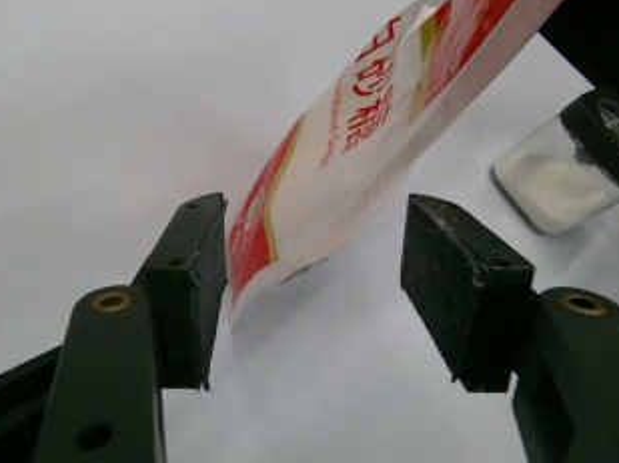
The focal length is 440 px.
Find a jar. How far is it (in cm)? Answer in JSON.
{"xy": [581, 163], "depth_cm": 28.9}
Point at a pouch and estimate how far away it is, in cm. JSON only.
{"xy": [369, 123], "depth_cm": 14.4}
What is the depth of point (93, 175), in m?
0.215
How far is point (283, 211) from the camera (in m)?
0.157
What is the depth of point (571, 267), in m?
0.335
